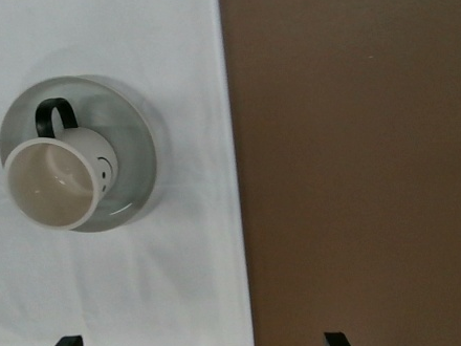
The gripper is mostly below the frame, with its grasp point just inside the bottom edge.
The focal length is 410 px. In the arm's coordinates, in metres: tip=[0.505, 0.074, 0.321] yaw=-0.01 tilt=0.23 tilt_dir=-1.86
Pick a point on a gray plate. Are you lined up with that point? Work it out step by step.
Gray plate: pixel (131, 148)
Going straight down, the gripper lands at: (236, 153)
Offset right in the picture ≈ -0.121 m
Offset up in the picture ≈ 0.006 m
Picture right, in the arm's axes = (cos(yaw), sin(yaw)) = (cos(-0.01), sin(-0.01)) = (1.000, -0.010)
Picture up, in the arm's axes = (-sin(yaw), cos(yaw)) = (0.010, 1.000)
Move = offset right × picture right + offset up × picture up = -0.121 × (1.000, -0.010) + 0.006 × (0.010, 1.000) = (-0.121, 0.007) m
Goal = tip + move = (0.505, 0.074) + (-0.121, 0.007) = (0.384, 0.081) m
Length of the move = √((-0.121)² + 0.007²) = 0.121 m
Lined up (within 0.02 m)? 0.121 ≥ 0.02, so no
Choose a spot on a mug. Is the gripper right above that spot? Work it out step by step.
Mug: pixel (57, 184)
Going straight down, the gripper lands at: (236, 153)
Offset right in the picture ≈ -0.210 m
Offset up in the picture ≈ -0.034 m
Picture right, in the arm's axes = (cos(yaw), sin(yaw)) = (cos(-0.01), sin(-0.01)) = (1.000, -0.010)
Picture up, in the arm's axes = (-sin(yaw), cos(yaw)) = (0.010, 1.000)
Move = offset right × picture right + offset up × picture up = -0.210 × (1.000, -0.010) + (-0.034) × (0.010, 1.000) = (-0.210, -0.032) m
Goal = tip + move = (0.505, 0.074) + (-0.210, -0.032) = (0.295, 0.042) m
Length of the move = √((-0.210)² + (-0.032)²) = 0.212 m
Lined up (within 0.02 m)? 0.212 ≥ 0.02, so no
